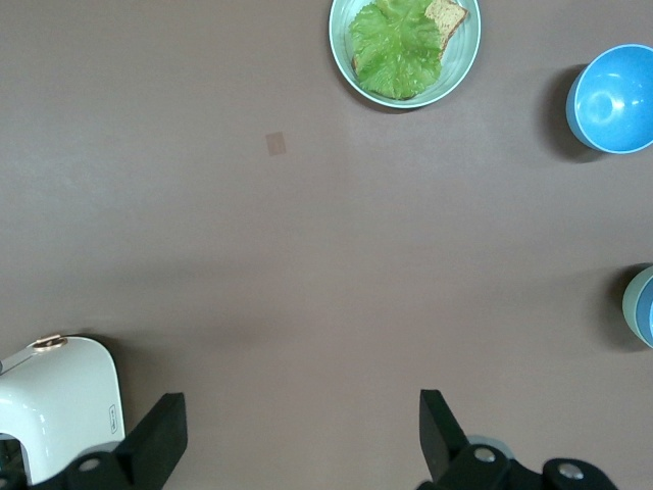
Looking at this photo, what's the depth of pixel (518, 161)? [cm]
Roughly 56.3 cm
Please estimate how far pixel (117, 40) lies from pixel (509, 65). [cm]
Roughly 53.4 cm
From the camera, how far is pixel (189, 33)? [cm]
Roughly 52.6 cm
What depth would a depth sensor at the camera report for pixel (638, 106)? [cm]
Roughly 53.1 cm
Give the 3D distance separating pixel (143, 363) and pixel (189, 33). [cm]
Roughly 47.6 cm
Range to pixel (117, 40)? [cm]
Roughly 52.5 cm
